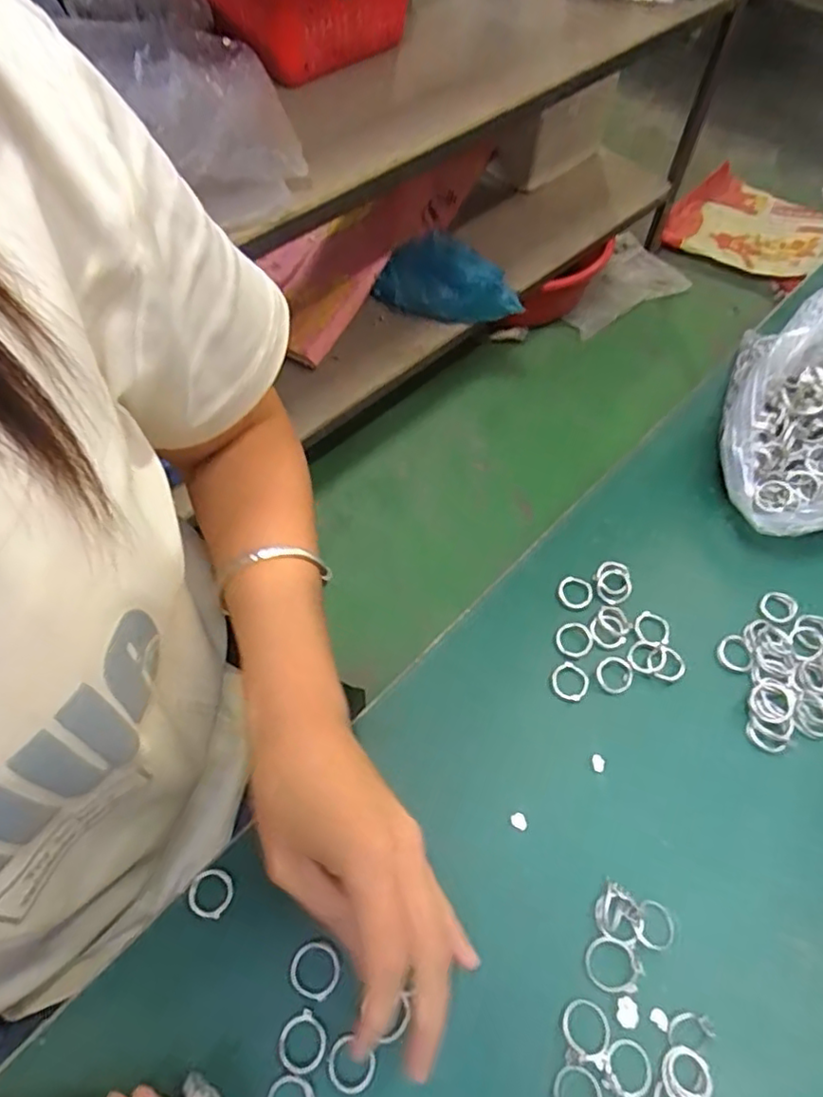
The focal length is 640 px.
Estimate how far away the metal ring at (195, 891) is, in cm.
30.4
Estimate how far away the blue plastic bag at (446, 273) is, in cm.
121.3
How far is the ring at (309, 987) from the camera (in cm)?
29.0
